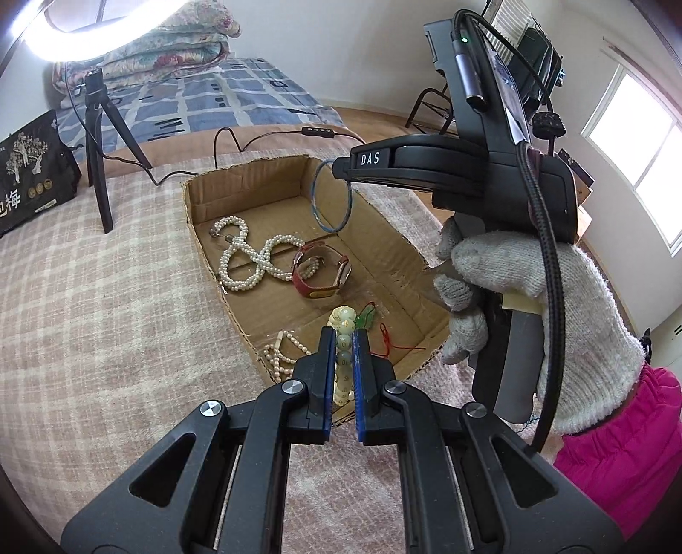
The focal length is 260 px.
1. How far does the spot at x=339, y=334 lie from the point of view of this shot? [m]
0.125 m.
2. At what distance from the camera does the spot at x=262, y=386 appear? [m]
0.194 m.
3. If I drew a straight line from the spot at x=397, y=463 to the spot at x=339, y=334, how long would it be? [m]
0.158 m.
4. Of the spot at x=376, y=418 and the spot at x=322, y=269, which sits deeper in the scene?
The spot at x=322, y=269.
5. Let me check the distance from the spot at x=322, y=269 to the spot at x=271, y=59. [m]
1.513 m.
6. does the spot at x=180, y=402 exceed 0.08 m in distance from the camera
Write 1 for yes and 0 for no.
1
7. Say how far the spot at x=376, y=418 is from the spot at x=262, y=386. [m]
0.154 m.
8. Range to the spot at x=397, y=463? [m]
0.181 m.
